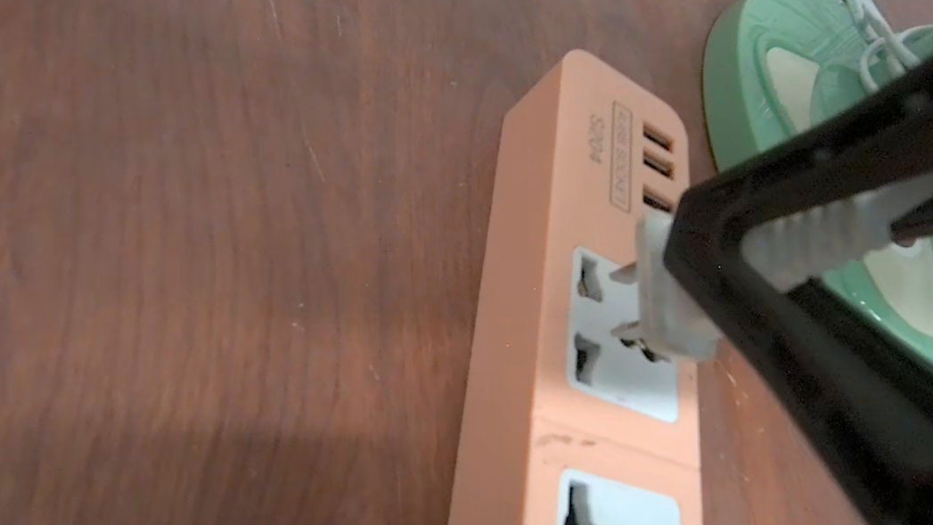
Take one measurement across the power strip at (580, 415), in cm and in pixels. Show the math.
Real size ~ 5.5 cm
Opposite edges: (463, 417), (700, 413)
Apparent size = sqrt((700 - 463)**2 + (417 - 413)**2) = 237 px
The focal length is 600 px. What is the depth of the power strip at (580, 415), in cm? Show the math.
Depth = focal length * real size / apparent size = 600 * 5.5 / 237 = 13.9 cm
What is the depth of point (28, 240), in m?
0.108
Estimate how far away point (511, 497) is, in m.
0.115
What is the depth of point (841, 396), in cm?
8.0
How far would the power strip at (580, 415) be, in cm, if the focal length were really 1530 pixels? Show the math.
Depth = focal length * real size / apparent size = 1530 * 5.5 / 237 = 35.5 cm
